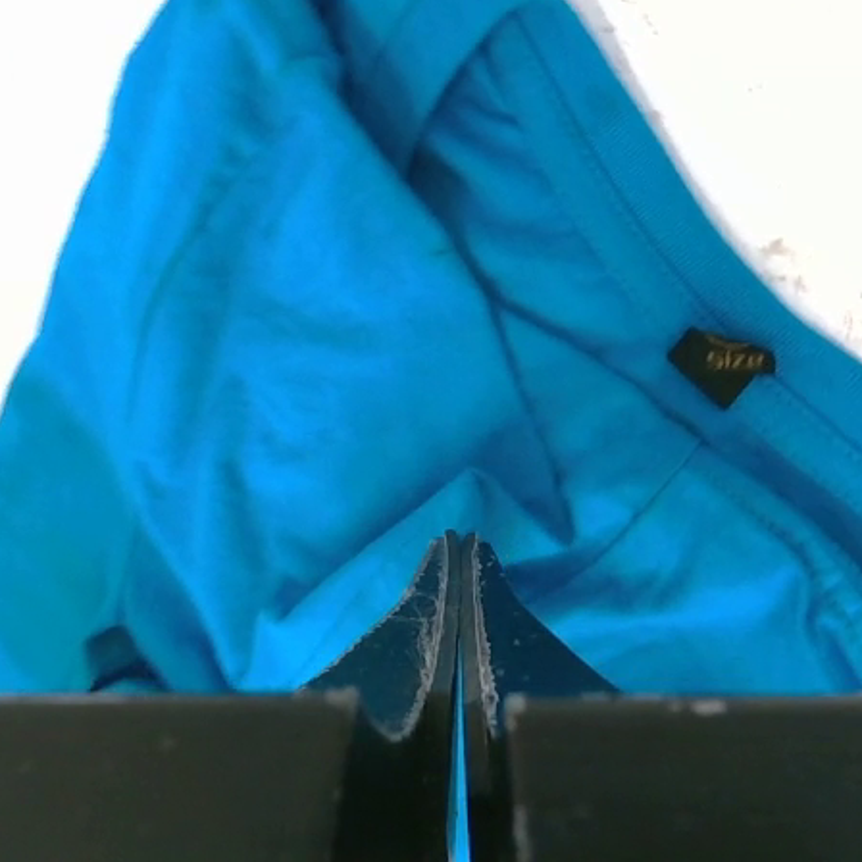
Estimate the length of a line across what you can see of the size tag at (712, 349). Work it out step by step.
Real size ≈ 1.6 cm
Endpoints: (690, 329), (748, 382)
Apparent size = √((748 - 690)² + (382 - 329)²) = 79 px
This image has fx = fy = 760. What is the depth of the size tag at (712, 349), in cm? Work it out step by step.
Depth = focal length × real size / apparent size = 760 × 1.6 / 79 = 15.4 cm
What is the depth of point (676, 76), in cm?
14.4
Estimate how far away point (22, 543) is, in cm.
30.4
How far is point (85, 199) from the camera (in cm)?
19.7
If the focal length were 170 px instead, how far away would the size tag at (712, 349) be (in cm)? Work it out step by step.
Depth = focal length × real size / apparent size = 170 × 1.6 / 79 = 3.4 cm
